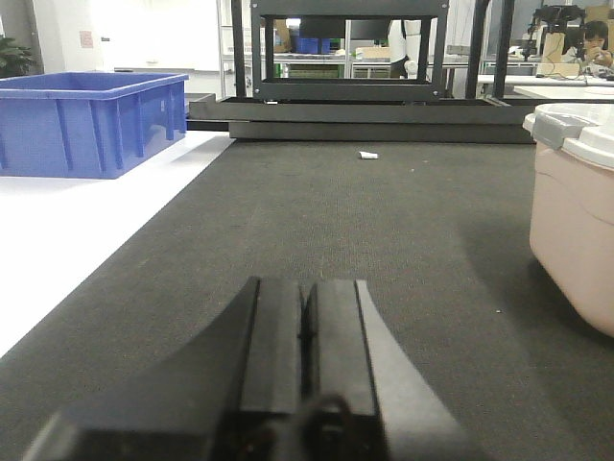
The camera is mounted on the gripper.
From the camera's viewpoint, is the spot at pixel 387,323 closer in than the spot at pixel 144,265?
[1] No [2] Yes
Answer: [2]
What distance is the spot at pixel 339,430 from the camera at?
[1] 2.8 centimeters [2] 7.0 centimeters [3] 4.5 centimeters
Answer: [2]
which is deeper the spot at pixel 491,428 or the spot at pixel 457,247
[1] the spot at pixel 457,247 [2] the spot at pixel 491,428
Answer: [1]
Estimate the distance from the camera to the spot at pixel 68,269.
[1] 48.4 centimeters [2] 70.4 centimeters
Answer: [1]
